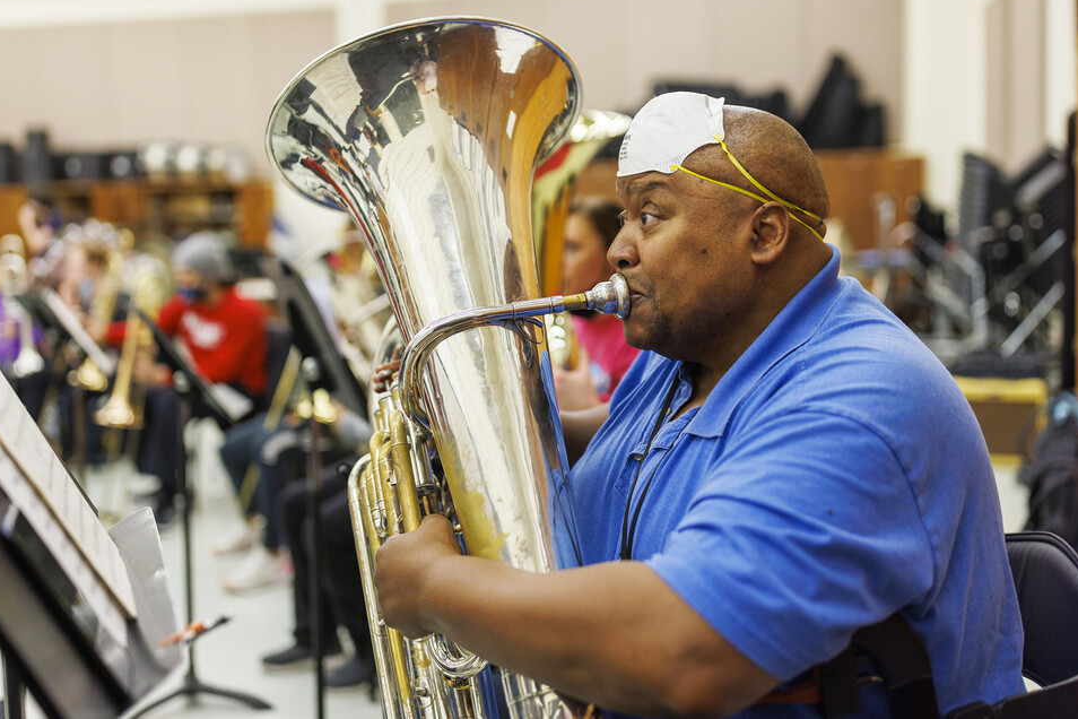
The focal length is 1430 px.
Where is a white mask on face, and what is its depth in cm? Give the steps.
Pixel: (670, 131)
Opposite edges: (618, 164), (722, 98)
Size in pixels = √((722 − 618)² + (164 − 98)²) = 123 px
Actual size ≈ 12.6 cm
Distance from the camera = focal length × actual size / size in pixels = 1430 × 12.6 / 123 = 146.5 cm
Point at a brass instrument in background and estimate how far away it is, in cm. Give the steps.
Pixel: (561, 210)
Opposite edges: (550, 358), (584, 110)
Size in pixels = √((584 − 550)² + (358 − 110)²) = 250 px
Actual size ≈ 42.0 cm
Distance from the camera = focal length × actual size / size in pixels = 1430 × 42.0 / 250 = 240.2 cm
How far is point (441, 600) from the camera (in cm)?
136.8
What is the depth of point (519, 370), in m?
1.478
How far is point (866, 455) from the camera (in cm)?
128.4
